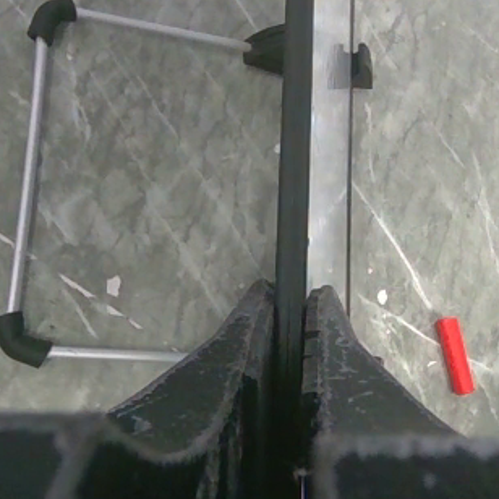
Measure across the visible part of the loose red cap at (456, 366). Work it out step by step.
Real span ≈ 4.4 cm
Edges: (444, 316), (464, 396)
Span in pixels = √((464 - 444)² + (396 - 316)²) = 82 px
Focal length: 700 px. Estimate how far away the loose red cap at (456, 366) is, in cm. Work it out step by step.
Distance = focal length × real span / span in pixels = 700 × 4.4 / 82 = 37.6 cm
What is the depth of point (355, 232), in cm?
37.2
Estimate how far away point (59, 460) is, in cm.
3.3
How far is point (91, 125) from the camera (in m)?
0.309
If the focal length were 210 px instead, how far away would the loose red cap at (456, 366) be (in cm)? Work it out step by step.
Distance = focal length × real span / span in pixels = 210 × 4.4 / 82 = 11.3 cm
